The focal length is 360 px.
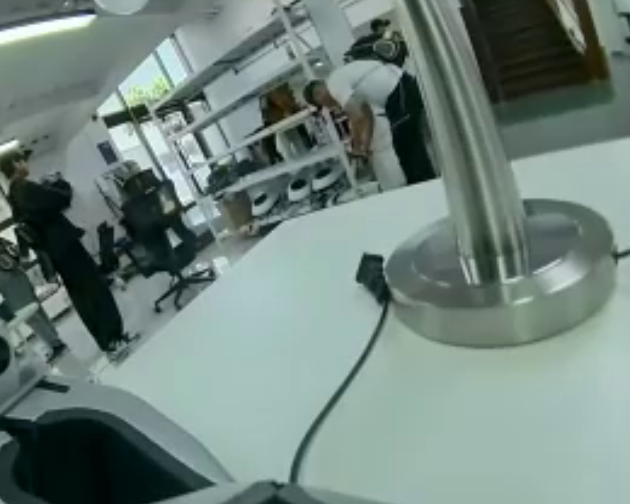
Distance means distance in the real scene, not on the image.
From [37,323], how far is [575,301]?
12.588 ft

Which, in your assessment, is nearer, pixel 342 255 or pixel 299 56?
pixel 342 255

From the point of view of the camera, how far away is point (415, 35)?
0.190 metres

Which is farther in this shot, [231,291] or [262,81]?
[262,81]

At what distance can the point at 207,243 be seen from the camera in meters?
4.132

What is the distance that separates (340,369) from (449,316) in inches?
2.98

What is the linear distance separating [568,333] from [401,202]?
34.2 cm

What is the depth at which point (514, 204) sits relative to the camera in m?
0.211

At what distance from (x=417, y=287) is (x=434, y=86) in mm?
119

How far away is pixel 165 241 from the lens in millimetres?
2743

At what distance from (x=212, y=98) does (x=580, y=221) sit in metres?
4.392

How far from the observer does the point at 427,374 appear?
191mm

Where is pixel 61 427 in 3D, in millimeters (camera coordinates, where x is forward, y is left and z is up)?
(111, 98, -66)

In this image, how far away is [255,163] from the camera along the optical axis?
3956 mm

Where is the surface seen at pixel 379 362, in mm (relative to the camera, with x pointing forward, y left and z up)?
(216, -40, -67)

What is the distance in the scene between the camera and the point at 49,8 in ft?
7.526

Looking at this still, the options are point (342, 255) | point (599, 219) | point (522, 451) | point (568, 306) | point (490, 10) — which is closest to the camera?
point (522, 451)

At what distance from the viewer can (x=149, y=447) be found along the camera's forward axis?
11.6cm

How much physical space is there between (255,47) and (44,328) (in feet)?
10.775

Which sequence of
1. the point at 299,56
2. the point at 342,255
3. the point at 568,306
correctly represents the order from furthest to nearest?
the point at 299,56
the point at 342,255
the point at 568,306

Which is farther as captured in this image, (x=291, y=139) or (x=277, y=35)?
(x=291, y=139)

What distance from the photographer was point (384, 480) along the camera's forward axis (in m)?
0.139

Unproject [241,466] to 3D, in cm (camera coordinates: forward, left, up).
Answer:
(17.5, 3.9, -11.6)
